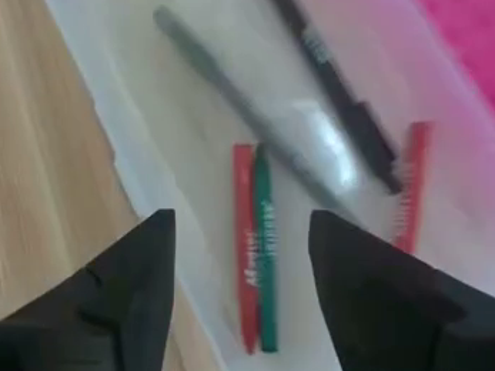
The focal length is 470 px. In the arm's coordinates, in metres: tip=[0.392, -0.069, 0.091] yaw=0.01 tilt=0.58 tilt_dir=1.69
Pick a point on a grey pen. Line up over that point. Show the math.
Grey pen: at (233, 96)
Going straight down, the gripper lands at: (239, 240)
Offset right in the picture ≈ -0.002 m
Offset up in the picture ≈ 0.067 m
Picture right, in the arm's axes = (cos(yaw), sin(yaw)) = (cos(0.01), sin(0.01)) = (1.000, 0.010)
Picture up, in the arm's axes = (-sin(yaw), cos(yaw)) = (-0.010, 1.000)
Move = offset right × picture right + offset up × picture up = -0.002 × (1.000, 0.010) + 0.067 × (-0.010, 1.000) = (-0.003, 0.067) m
Target = tip + move = (0.392, -0.069) + (-0.003, 0.067) = (0.389, -0.002) m
Distance to move = √((-0.003)² + 0.067²) = 0.067 m
Already lined up (within 0.02 m)? 0.067 ≥ 0.02, so no
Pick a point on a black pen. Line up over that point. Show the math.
Black pen: at (314, 46)
Going straight down, the gripper lands at: (239, 240)
Offset right in the picture ≈ 0.035 m
Offset up in the picture ≈ 0.087 m
Picture right, in the arm's axes = (cos(yaw), sin(yaw)) = (cos(0.01), sin(0.01)) = (1.000, 0.010)
Picture up, in the arm's axes = (-sin(yaw), cos(yaw)) = (-0.010, 1.000)
Move = offset right × picture right + offset up × picture up = 0.035 × (1.000, 0.010) + 0.087 × (-0.010, 1.000) = (0.034, 0.087) m
Target = tip + move = (0.392, -0.069) + (0.034, 0.087) = (0.426, 0.018) m
Distance to move = √(0.034² + 0.087²) = 0.093 m
Already lined up (within 0.02 m)? 0.093 ≥ 0.02, so no
